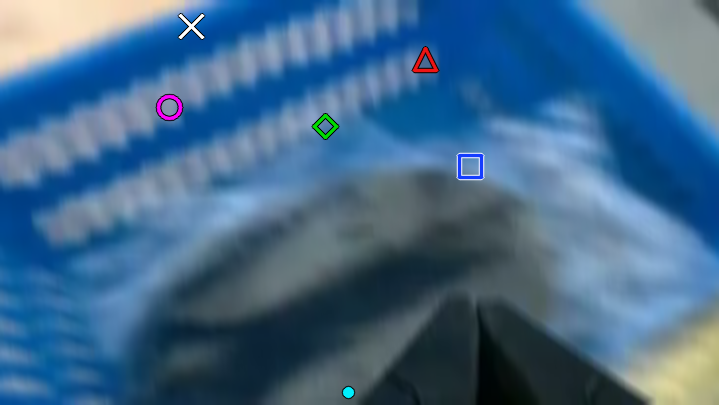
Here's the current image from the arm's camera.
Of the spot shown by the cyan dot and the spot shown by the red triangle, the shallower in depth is the spot shown by the cyan dot.
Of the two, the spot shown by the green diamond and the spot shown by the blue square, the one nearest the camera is the spot shown by the blue square.
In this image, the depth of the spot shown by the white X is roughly 13.7 centimeters.
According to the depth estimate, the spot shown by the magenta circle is 14.8 centimeters from the camera.
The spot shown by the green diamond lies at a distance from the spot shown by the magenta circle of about 4.6 centimeters.
